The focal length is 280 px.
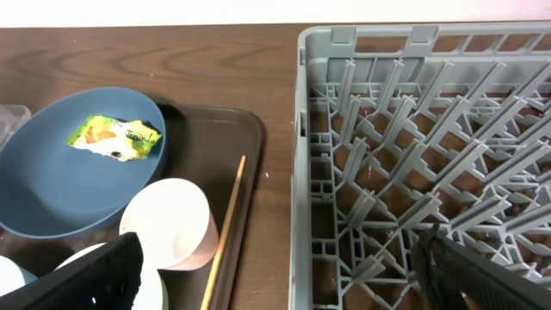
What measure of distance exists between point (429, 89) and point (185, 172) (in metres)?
0.324

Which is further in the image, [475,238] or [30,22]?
[30,22]

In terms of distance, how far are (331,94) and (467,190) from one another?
20.0 cm

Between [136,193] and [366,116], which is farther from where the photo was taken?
[366,116]

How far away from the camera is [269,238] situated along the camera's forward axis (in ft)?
1.003

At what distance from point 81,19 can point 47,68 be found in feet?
0.395

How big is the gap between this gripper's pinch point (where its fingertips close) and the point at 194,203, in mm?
161

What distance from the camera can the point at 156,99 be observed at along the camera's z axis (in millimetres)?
426

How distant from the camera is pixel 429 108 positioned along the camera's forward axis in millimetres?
373

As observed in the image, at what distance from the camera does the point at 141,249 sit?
0.096 metres

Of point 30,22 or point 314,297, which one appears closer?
point 314,297

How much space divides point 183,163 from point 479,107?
1.275ft

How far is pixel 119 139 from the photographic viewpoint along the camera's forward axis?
13.85 inches

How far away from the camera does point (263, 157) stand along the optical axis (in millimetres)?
361

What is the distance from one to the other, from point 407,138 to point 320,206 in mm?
148

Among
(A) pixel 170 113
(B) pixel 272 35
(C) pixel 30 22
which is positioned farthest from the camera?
(C) pixel 30 22

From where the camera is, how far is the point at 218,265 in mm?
289

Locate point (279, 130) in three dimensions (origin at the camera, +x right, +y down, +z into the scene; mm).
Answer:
(9, -32, 382)

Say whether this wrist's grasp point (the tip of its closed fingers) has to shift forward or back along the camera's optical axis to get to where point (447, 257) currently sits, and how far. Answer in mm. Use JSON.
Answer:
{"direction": "back", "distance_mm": 20}

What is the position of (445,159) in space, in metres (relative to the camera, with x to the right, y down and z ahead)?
(0.207, 0.007, 0.333)

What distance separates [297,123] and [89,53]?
444mm

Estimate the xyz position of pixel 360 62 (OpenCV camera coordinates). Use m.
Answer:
(0.117, -0.122, 0.372)

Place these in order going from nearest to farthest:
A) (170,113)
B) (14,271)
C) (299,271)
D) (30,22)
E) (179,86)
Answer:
(299,271), (14,271), (170,113), (179,86), (30,22)

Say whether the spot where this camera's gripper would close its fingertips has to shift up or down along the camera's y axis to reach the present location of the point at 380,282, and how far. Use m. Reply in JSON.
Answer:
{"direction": "down", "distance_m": 0.088}

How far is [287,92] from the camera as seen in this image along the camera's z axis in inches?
16.40

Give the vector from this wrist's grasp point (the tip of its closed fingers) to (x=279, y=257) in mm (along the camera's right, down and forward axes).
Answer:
(7, 75, 200)

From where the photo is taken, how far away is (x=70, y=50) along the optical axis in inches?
19.79
